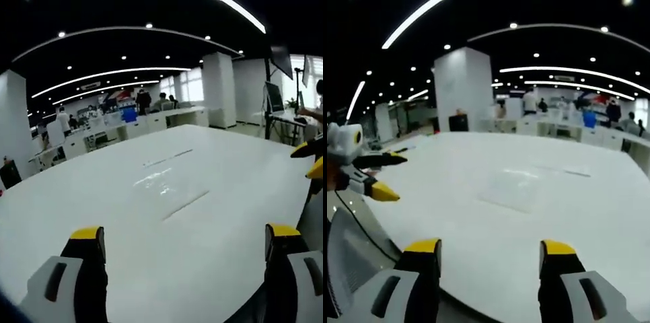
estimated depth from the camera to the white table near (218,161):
557 millimetres
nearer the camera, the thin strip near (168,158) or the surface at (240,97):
The thin strip near (168,158)
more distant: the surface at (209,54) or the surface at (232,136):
The surface at (209,54)
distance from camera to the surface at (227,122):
4313 millimetres
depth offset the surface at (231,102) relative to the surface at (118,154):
3286 millimetres
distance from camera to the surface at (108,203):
428 millimetres
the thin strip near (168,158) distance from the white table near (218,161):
236 millimetres
